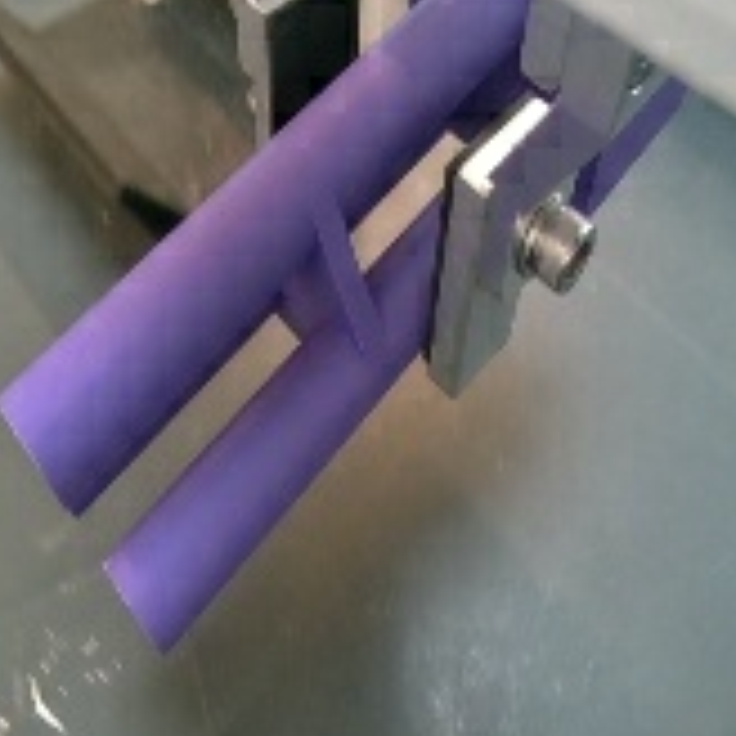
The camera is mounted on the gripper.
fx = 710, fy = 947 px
**Which one is closer to the lens, the surface at (x=424, y=253) or the surface at (x=6, y=437), in this image? Use a full sentence.**
Comparing how far the surface at (x=424, y=253) and the surface at (x=6, y=437) are from the camera, the nearer is the surface at (x=424, y=253).

**Which one is closer to the lens, the surface at (x=347, y=186) or the surface at (x=545, y=329), in this image? Use a full sentence.**
Comparing how far the surface at (x=347, y=186) and the surface at (x=545, y=329) are from the camera, the nearer is the surface at (x=347, y=186).

**Which one is closer to the lens, the surface at (x=626, y=231) or the surface at (x=154, y=446), in this image? Use a full sentence.**
Comparing how far the surface at (x=626, y=231) and the surface at (x=154, y=446) are from the camera, the nearer is the surface at (x=154, y=446).

